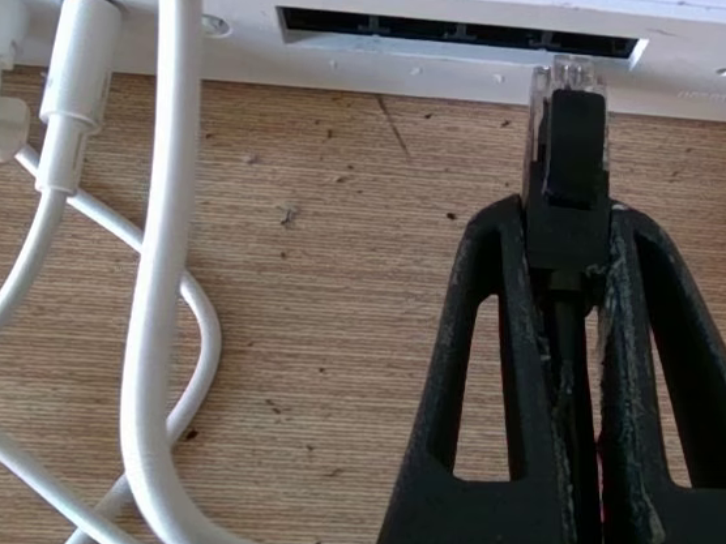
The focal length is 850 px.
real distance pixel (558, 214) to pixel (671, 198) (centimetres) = 5
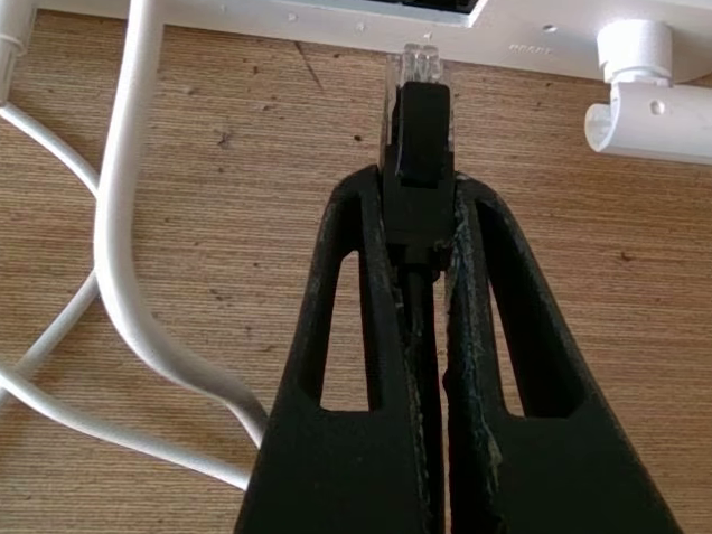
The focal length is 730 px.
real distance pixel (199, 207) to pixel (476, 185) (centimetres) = 6
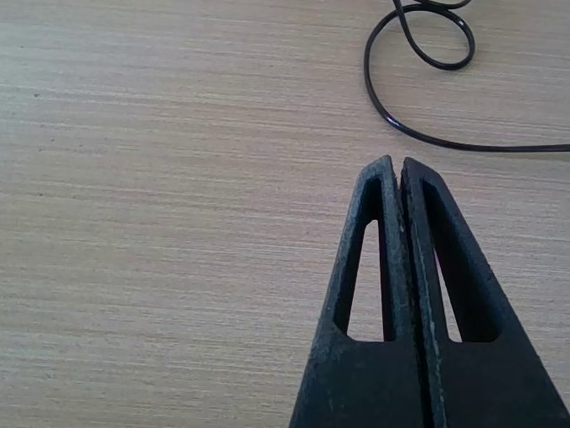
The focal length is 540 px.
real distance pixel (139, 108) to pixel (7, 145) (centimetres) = 7
